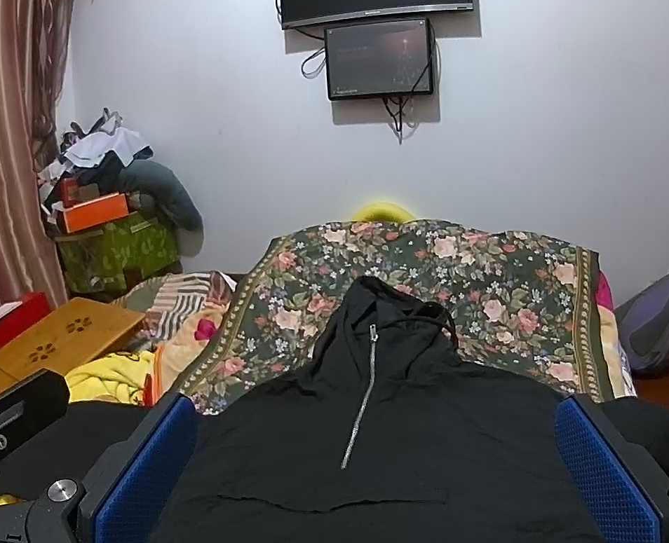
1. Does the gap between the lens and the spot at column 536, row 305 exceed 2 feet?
Yep.
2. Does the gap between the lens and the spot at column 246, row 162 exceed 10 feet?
Nope.
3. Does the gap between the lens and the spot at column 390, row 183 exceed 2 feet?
Yep.
